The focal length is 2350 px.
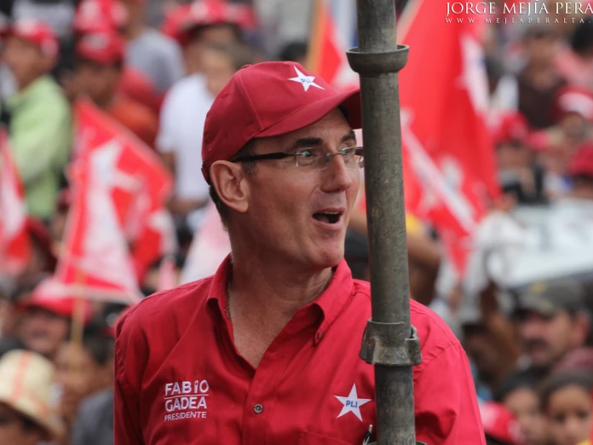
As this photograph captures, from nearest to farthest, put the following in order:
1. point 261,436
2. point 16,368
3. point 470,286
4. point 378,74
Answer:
1. point 378,74
2. point 261,436
3. point 16,368
4. point 470,286

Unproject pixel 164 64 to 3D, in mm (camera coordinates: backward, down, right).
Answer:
(-22601, -1523, -1277)

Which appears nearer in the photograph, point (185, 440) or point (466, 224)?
point (185, 440)

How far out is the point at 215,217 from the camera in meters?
12.1

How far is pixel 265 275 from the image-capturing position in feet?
20.7

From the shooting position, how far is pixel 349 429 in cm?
554

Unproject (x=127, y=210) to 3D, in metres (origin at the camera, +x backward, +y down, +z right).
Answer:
(-16.65, -0.09, -1.20)

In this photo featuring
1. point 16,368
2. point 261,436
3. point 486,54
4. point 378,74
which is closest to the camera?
point 378,74

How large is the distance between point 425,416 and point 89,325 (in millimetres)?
9078

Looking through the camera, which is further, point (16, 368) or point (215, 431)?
point (16, 368)

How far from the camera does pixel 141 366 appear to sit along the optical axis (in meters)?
6.30

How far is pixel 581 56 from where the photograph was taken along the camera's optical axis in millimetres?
25488

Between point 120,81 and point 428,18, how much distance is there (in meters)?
5.38

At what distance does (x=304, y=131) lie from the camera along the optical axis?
5.93m

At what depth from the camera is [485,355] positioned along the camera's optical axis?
14.5 metres

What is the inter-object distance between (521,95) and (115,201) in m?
7.53

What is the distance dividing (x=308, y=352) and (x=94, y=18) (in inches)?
598

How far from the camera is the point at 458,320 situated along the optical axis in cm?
1500

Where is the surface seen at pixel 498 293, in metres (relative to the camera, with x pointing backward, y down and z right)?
(-15.48, 0.47, 1.34)

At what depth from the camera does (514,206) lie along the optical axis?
1751 centimetres

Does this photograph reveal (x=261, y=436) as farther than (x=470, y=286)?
No

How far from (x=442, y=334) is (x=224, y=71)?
12167 millimetres

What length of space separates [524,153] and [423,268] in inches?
271
